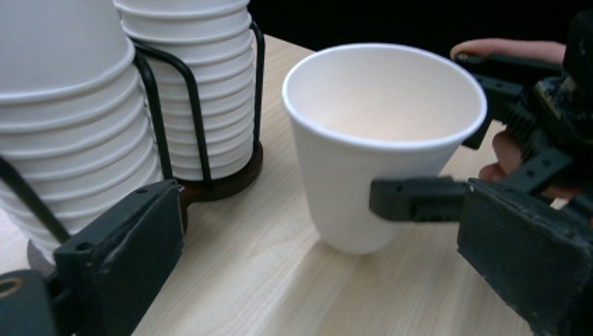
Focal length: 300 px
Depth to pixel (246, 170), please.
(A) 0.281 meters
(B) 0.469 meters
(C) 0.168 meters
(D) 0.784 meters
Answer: A
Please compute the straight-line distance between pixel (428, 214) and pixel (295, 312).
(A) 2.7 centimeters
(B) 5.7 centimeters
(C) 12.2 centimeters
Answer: C
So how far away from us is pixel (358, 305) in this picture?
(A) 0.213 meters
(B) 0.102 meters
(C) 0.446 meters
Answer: A
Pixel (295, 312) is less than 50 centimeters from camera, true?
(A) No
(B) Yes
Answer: B
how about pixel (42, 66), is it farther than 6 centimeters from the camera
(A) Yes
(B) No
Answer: A
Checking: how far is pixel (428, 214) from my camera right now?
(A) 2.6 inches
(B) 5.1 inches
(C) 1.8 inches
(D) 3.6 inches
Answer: B
